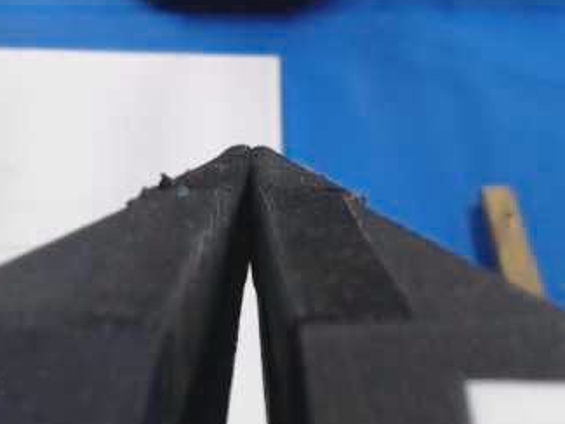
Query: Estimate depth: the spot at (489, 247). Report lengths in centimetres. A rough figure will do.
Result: around 58 cm
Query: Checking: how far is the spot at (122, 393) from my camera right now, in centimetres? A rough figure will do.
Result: around 8 cm
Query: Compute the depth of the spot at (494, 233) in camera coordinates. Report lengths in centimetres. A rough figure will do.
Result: around 57 cm
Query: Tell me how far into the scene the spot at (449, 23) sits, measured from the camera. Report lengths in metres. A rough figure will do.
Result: around 0.77 m
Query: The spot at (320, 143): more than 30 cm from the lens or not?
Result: yes
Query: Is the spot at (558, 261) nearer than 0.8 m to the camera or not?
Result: yes
